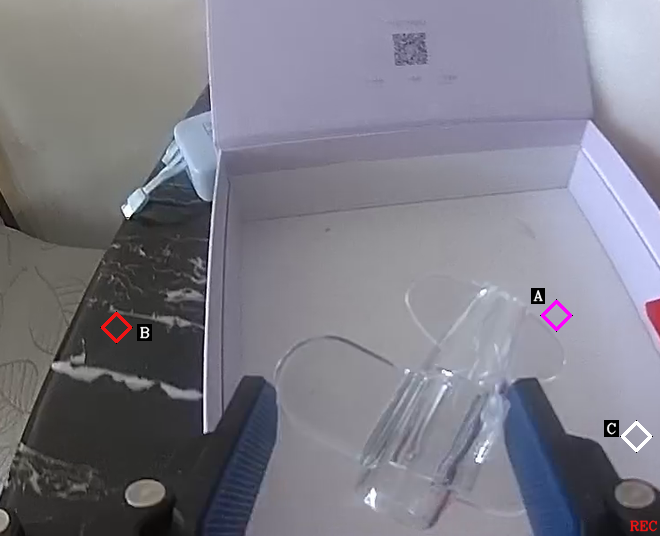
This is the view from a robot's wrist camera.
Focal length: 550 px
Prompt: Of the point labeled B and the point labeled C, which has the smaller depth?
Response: The point labeled C.

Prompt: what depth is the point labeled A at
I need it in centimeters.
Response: 27.0 centimetres.

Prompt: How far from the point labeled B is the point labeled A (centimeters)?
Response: 23.7 centimetres.

